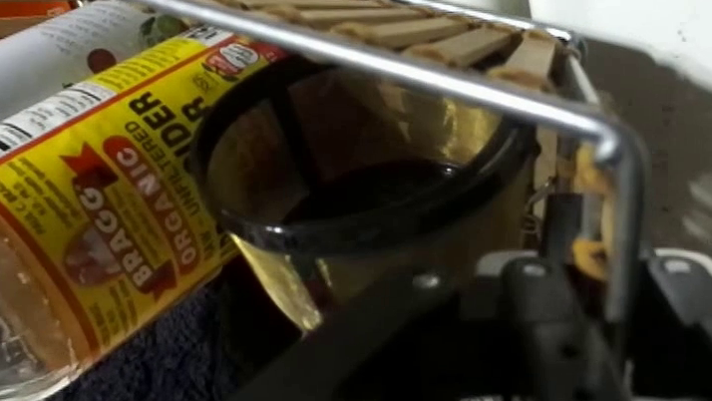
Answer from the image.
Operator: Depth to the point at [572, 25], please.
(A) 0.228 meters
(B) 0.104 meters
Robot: A
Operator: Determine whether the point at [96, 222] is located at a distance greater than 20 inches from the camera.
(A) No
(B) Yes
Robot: A
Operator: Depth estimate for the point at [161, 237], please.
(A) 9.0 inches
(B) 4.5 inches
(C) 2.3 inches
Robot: A
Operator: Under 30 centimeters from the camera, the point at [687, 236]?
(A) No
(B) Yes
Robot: B
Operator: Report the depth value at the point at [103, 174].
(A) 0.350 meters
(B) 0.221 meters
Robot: B
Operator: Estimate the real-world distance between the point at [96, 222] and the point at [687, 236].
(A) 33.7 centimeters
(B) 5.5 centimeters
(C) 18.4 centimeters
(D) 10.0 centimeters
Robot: C
